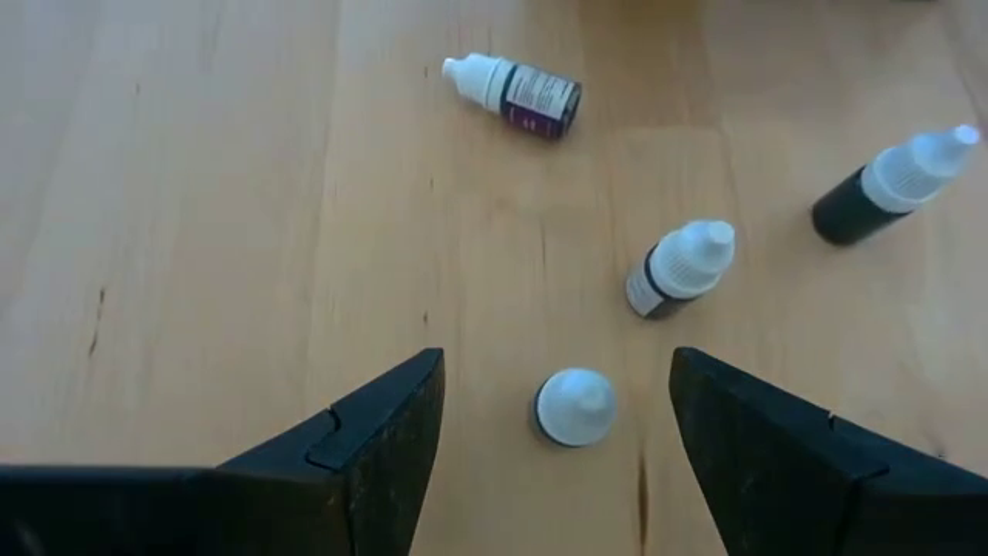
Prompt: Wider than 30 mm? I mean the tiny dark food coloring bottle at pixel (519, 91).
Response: nope

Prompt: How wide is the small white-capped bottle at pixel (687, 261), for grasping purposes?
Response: about 18 mm

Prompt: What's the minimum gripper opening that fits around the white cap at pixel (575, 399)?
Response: about 21 mm

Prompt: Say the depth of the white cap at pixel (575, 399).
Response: about 137 mm

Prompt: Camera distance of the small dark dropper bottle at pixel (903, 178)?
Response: about 131 mm

